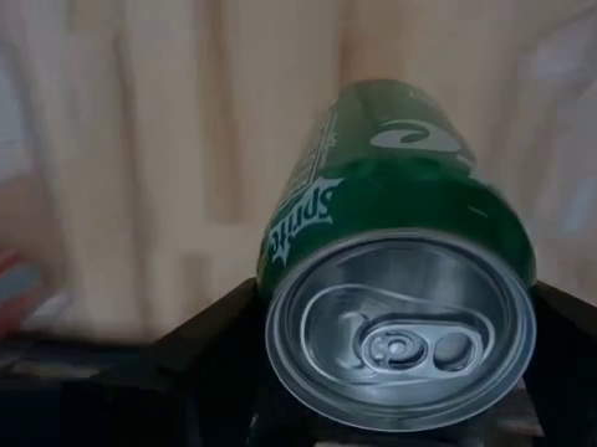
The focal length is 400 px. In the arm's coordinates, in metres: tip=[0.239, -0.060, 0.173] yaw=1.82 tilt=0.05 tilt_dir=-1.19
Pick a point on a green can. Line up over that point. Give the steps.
Green can: at (399, 236)
Going straight down, the gripper lands at: (378, 297)
Gap right in the picture ≈ 0.002 m
Gap up in the picture ≈ 0.028 m
Picture right, in the arm's axes = (cos(yaw), sin(yaw)) = (cos(1.82), sin(1.82)) = (-0.247, 0.969)
Picture up, in the arm's axes = (-sin(yaw), cos(yaw)) = (-0.969, -0.247)
Move = gap right × picture right + gap up × picture up = 0.002 × (-0.247, 0.969) + 0.028 × (-0.969, -0.247) = (-0.028, -0.005) m
New position = tip + move = (0.239, -0.060) + (-0.028, -0.005) = (0.211, -0.065) m
Length of the move = √((-0.028)² + (-0.005)²) = 0.028 m
Lined up already (within 0.02 m)? 0.028 ≥ 0.02, so no
